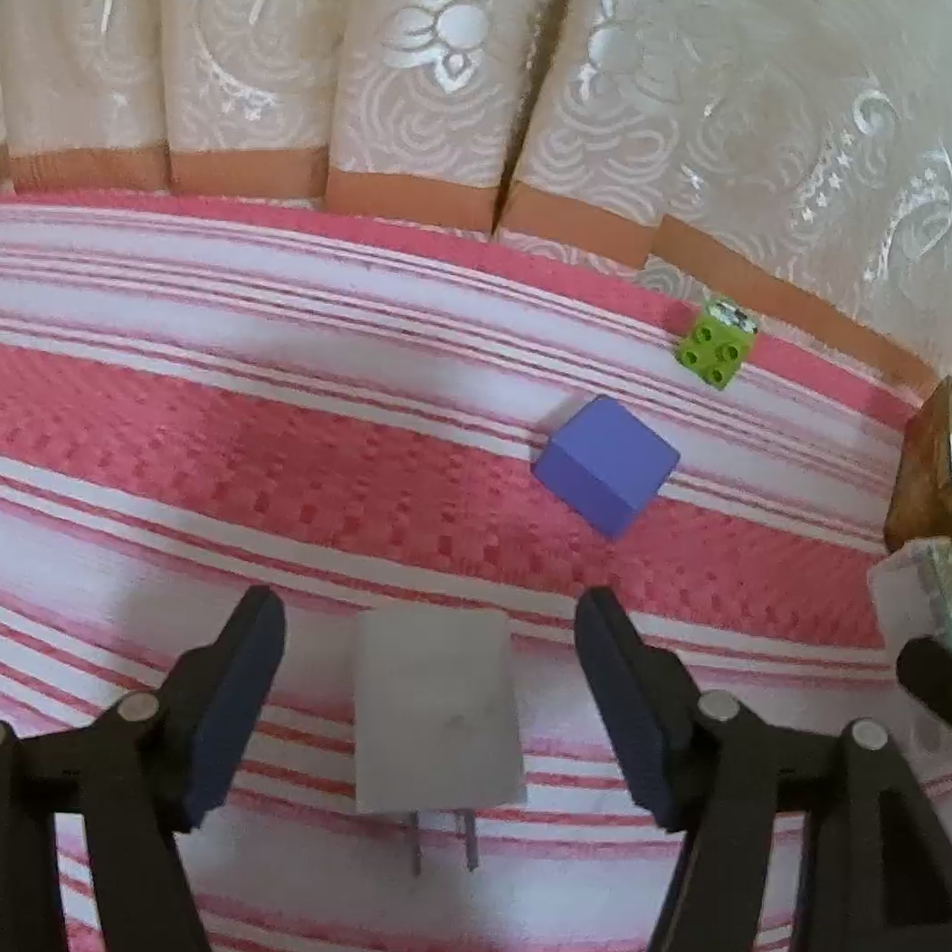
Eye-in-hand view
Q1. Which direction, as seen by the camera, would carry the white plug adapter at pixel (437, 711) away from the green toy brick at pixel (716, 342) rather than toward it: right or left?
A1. left

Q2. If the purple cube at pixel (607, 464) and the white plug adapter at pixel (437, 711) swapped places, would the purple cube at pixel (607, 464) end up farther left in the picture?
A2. yes

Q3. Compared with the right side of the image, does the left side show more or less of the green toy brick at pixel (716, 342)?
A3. less

